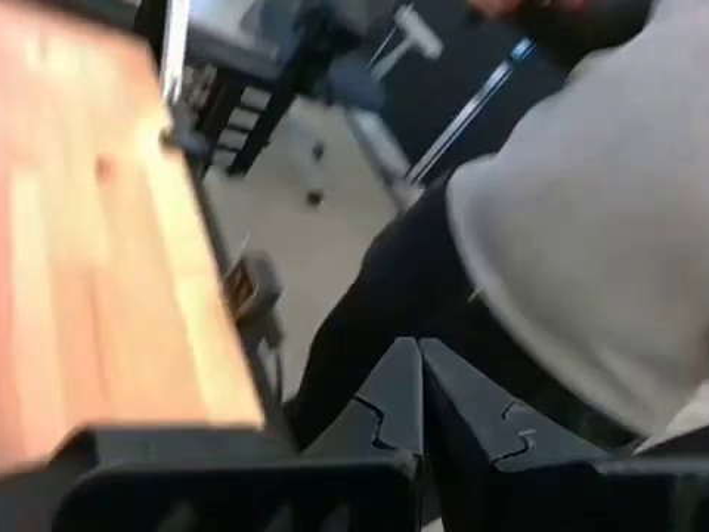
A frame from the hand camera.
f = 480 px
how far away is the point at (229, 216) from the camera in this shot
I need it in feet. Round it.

6

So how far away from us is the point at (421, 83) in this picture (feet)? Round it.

9

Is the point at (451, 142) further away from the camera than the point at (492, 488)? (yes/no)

yes

